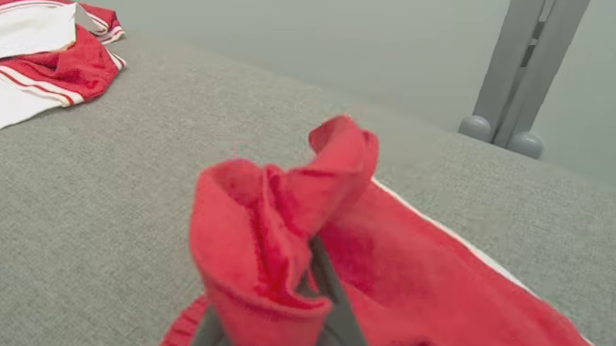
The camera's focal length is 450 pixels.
I need the actual distance from the point at [440, 61] to the point at [393, 69], not the on-screen one. I need it in cm.

Straight line: 6.7 cm.

What's the range from the camera to the point at [269, 54] (cm)?

About 76.5 cm.

I wonder if the point at [230, 115] is further away from the camera than the point at [481, 70].

Nope

I'd like the distance from the camera to the point at [73, 115]. I need it in cm.

About 34.0 cm from the camera.

Checking: how far is the point at [420, 38] from my camera right now (cm)?

The point at [420, 38] sits about 62.9 cm away.

What depth would a depth sensor at the camera report for the point at [440, 61] (cm)?

Looks like 63.2 cm.

Checking: how far is the point at [393, 69] from my camera right now (cm)?

Somewhere near 67.2 cm.

